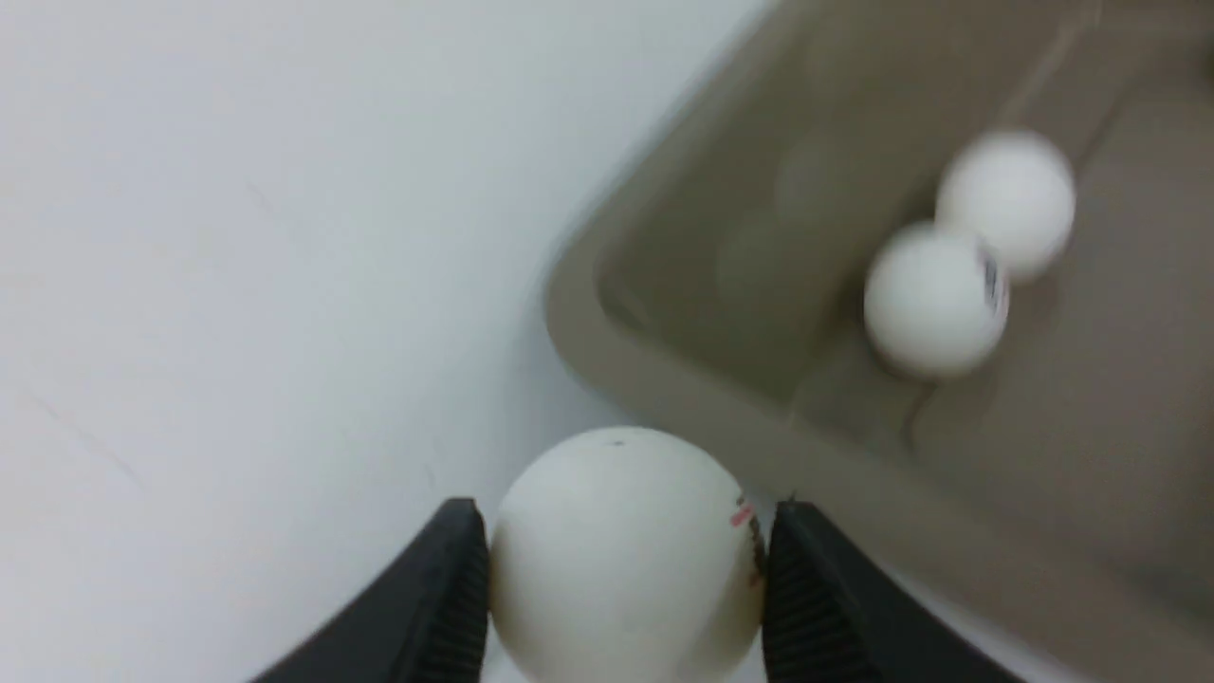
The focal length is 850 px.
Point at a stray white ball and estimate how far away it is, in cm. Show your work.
Pixel: (1005, 200)
Edges: (958, 156), (1067, 237)
Size in the image = √((1067 − 958)² + (237 − 156)²) = 136 px
Actual size ≈ 4.2 cm
Distance from the camera = focal length × actual size ÷ size in the image = 850 × 4.2 ÷ 136 = 26.2 cm
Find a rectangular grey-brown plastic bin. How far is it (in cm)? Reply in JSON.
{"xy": [1018, 477], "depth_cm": 24.7}
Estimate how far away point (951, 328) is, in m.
0.240
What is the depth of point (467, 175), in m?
0.188
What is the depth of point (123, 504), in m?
0.157
